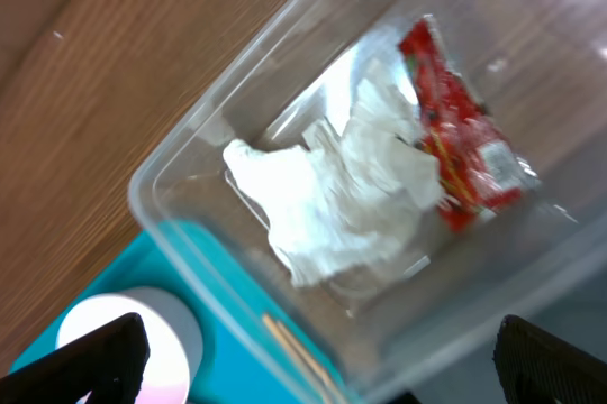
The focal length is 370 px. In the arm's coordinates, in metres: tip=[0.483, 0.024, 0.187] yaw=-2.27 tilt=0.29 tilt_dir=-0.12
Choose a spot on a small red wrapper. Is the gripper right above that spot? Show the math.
Small red wrapper: at (458, 135)
Spot straight below the gripper: (358, 207)
Gap right in the image ~ 0.064 m
Gap up in the image ~ 0.050 m
Image right, in the arm's axes = (cos(yaw), sin(yaw)) = (cos(-2.27), sin(-2.27)) = (-0.644, -0.765)
Image up, in the arm's axes = (-sin(yaw), cos(yaw)) = (0.765, -0.644)
Move = gap right * image right + gap up * image up = 0.064 * (-0.644, -0.765) + 0.050 * (0.765, -0.644) = (-0.003, -0.081) m
Goal = tip + move = (0.483, 0.024) + (-0.003, -0.081) = (0.480, -0.057) m
Distance to move = sqrt((-0.003)**2 + (-0.081)**2) = 0.081 m
Lined up (within 0.02 m)? 0.081 >= 0.02, so no
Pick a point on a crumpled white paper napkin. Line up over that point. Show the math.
Crumpled white paper napkin: at (345, 202)
Spot straight below the gripper: (358, 207)
Gap right in the image ~ -0.008 m
Gap up in the image ~ 0.004 m
Image right, in the arm's axes = (cos(yaw), sin(yaw)) = (cos(-2.27), sin(-2.27)) = (-0.644, -0.765)
Image up, in the arm's axes = (-sin(yaw), cos(yaw)) = (0.765, -0.644)
Move = gap right * image right + gap up * image up = -0.008 * (-0.644, -0.765) + 0.004 * (0.765, -0.644) = (0.008, 0.004) m
Goal = tip + move = (0.483, 0.024) + (0.008, 0.004) = (0.491, 0.028) m
Distance to move = sqrt(0.008**2 + 0.004**2) = 0.009 m
Already lined up (within 0.02 m)? 0.009 < 0.02, so yes
